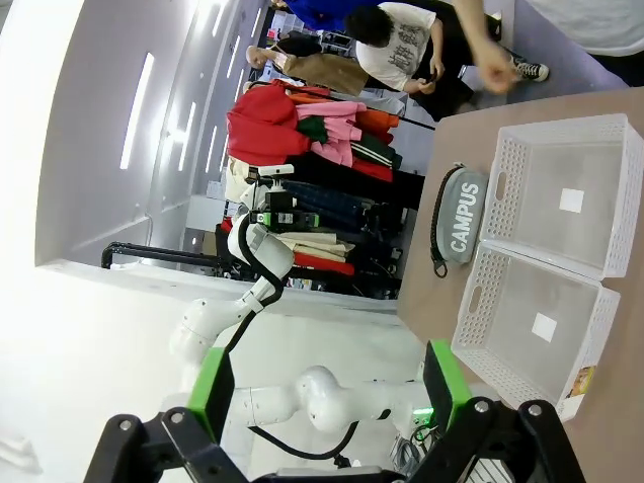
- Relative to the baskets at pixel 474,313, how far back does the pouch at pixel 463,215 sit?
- by 0.12m
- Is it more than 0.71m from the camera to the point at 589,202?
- Nope
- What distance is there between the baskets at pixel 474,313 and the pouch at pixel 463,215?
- 0.22m
